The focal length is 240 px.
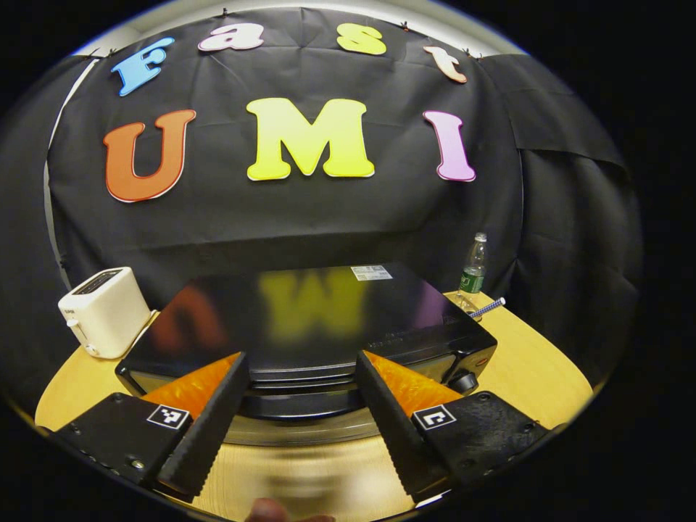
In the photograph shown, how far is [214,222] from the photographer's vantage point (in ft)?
1.62

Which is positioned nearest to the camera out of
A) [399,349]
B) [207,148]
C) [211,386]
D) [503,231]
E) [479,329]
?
[211,386]

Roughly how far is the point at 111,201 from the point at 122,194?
0.148 feet

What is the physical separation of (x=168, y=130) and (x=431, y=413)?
72.1cm

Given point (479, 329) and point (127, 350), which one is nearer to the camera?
point (479, 329)

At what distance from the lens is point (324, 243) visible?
58.6 cm

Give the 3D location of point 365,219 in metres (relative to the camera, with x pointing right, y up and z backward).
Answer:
(0.047, 0.121, -0.602)

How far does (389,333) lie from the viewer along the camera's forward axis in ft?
0.57

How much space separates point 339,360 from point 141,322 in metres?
0.49

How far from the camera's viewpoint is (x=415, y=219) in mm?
639

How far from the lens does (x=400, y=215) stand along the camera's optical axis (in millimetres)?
625

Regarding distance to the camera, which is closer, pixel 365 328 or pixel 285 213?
pixel 365 328

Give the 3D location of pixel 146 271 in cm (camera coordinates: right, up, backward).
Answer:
(-52.2, -2.4, -44.9)

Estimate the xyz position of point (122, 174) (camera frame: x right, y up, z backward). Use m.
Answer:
(-0.561, 0.280, -0.349)

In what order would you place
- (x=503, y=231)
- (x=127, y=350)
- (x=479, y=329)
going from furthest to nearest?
(x=503, y=231) → (x=127, y=350) → (x=479, y=329)

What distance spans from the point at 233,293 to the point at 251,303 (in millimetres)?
32

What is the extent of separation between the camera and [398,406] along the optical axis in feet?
0.27

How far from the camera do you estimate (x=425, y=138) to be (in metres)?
0.58

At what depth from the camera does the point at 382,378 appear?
0.358 feet

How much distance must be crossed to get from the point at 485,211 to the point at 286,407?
839mm

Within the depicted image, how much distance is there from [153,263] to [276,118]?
1.756 ft

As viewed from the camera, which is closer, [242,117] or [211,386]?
[211,386]

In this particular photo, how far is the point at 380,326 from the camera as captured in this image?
0.18 m
